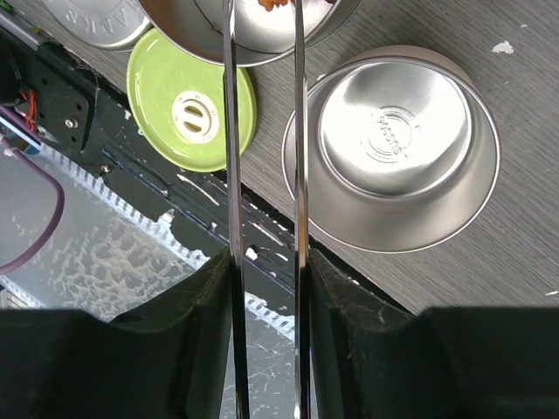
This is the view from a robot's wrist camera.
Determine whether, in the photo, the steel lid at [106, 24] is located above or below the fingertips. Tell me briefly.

The steel lid at [106, 24] appears above the fingertips in the photo.

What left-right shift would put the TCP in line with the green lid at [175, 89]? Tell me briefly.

Roughly 7.6 centimeters to the left.

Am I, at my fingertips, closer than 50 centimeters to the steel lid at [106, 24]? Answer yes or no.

yes

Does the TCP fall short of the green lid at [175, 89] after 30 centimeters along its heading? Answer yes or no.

no

